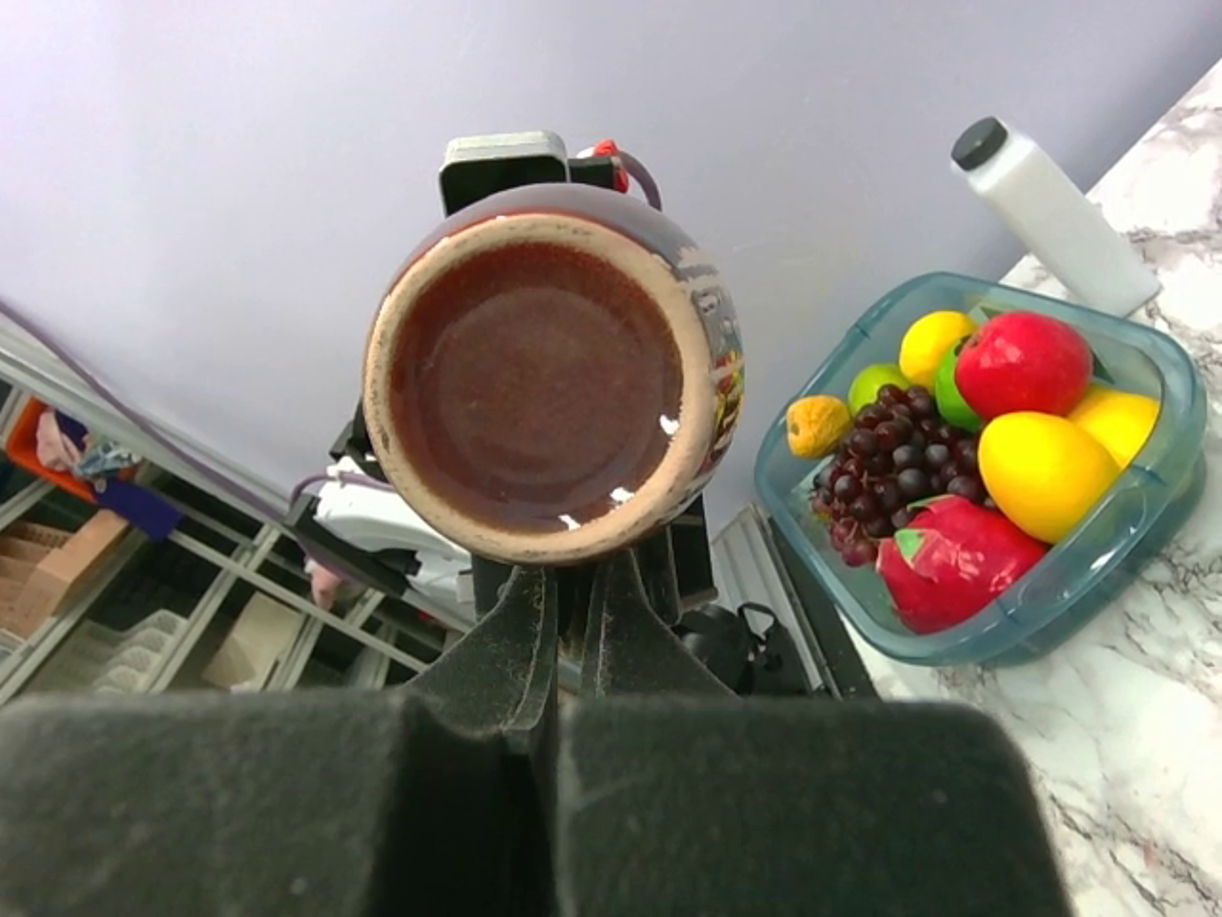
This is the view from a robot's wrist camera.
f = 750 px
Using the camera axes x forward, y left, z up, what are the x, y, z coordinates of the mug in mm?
(107, 9, 10)
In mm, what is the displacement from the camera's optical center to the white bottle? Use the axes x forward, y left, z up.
(501, -264, 197)
